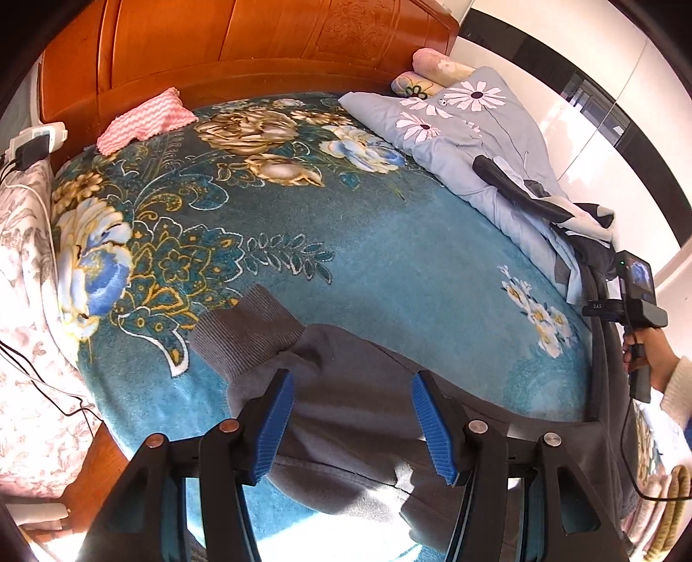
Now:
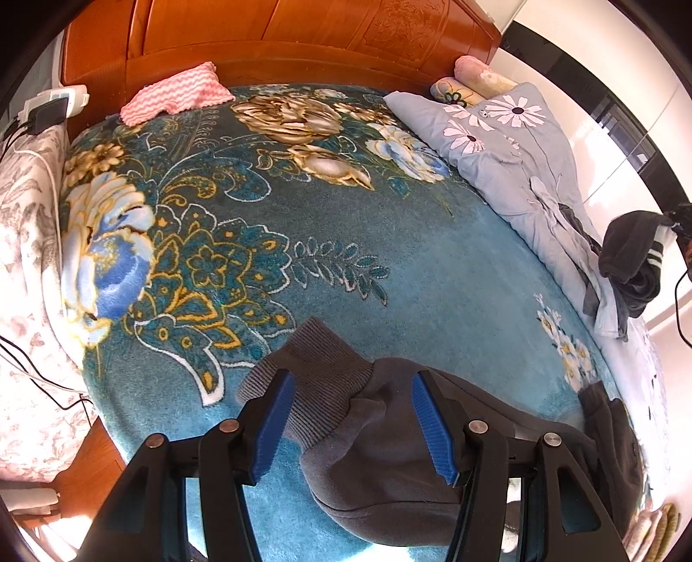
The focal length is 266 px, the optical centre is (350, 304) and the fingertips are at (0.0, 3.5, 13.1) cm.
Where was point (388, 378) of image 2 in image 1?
[317, 340]
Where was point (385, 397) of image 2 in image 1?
[316, 358]
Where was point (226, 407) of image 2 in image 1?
[190, 377]
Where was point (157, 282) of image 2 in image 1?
[135, 282]
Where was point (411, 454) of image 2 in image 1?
[351, 421]
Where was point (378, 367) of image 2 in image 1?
[309, 330]
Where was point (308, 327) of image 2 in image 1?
[251, 293]
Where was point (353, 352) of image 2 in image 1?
[289, 316]
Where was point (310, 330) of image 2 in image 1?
[253, 295]
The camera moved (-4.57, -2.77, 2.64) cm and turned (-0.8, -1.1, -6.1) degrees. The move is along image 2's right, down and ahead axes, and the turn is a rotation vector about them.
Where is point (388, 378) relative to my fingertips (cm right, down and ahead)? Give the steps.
In image 1: (317, 340)
Lens distortion: small
Corrected for the turn = (317, 340) rotated by (0.8, 1.1, 6.1) degrees = (319, 333)
Shift in x = 319 - 388 = -69 px
Pixels from centre = 319 - 350 = -31 px
Depth = (focal length * move right - pixels from centre * move ahead) / shift = (266 * (-4.57) - (-31) * 2.64) / (-69) = (-1215.62 - (-81.84)) / (-69) = -1133.78 / (-69) = 16.4 cm
Right of the camera ~ 2.4 cm
Down from the camera ~ 4.8 cm
Offset = (right, down, depth) - fingertips = (2.4, 4.8, 16.4) - (0.0, 3.5, 13.1) = (2.4, 1.3, 3.3) cm
Between the fingers? no
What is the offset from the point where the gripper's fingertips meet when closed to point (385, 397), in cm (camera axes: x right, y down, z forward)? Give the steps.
In image 1: (316, 358)
Lens distortion: small
Corrected for the turn = (316, 358) rotated by (0.8, 1.1, 6.1) degrees = (316, 350)
Shift in x = 316 - 385 = -69 px
Pixels from centre = 316 - 350 = -34 px
Depth = (focal length * move right - pixels from centre * move ahead) / shift = (266 * (-4.57) - (-34) * 2.64) / (-69) = (-1215.62 - (-89.76)) / (-69) = -1125.86 / (-69) = 16.3 cm
Right of the camera ~ 2.2 cm
Down from the camera ~ 6.0 cm
Offset = (right, down, depth) - fingertips = (2.2, 6.0, 16.3) - (0.0, 3.5, 13.1) = (2.2, 2.5, 3.2) cm
Between the fingers? no
